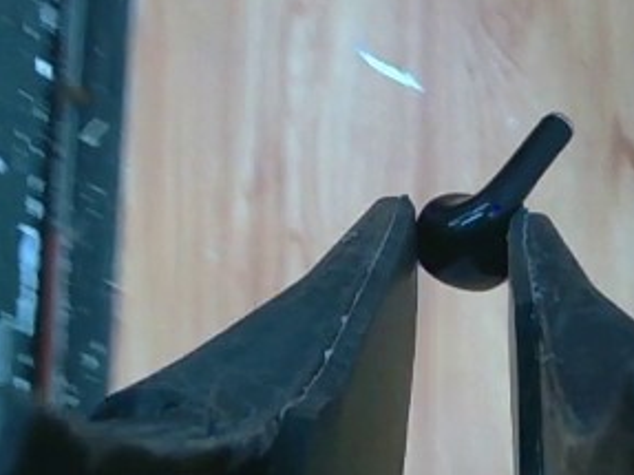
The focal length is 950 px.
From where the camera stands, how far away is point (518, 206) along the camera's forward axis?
14.0 cm

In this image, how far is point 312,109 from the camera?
38.2 centimetres

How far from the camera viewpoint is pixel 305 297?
109 millimetres

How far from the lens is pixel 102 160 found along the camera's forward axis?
17.00 inches

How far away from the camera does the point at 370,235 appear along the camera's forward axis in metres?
0.135

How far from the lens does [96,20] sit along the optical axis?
43.3 cm

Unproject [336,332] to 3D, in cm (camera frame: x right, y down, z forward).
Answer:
(0.2, 0.9, 9.8)

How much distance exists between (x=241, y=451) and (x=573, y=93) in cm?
31.8

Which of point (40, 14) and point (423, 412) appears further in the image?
point (40, 14)

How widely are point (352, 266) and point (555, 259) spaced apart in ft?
0.084

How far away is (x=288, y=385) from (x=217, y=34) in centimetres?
33.2

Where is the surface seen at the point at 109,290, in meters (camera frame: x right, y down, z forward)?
(-0.083, 0.020, 0.424)

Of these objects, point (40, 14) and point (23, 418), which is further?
point (40, 14)

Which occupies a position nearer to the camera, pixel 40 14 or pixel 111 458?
pixel 111 458

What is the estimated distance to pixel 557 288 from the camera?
10.6 centimetres

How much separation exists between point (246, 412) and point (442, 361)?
0.285 m

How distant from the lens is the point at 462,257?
14.0 cm

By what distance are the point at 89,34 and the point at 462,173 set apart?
0.602ft

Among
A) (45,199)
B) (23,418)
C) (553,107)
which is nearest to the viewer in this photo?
(23,418)

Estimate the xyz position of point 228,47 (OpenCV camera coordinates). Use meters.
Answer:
(-0.035, -0.078, 0.397)

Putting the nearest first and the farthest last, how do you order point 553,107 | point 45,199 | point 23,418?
point 23,418, point 553,107, point 45,199

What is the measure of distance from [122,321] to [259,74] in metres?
0.111

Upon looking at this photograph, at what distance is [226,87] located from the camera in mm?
396
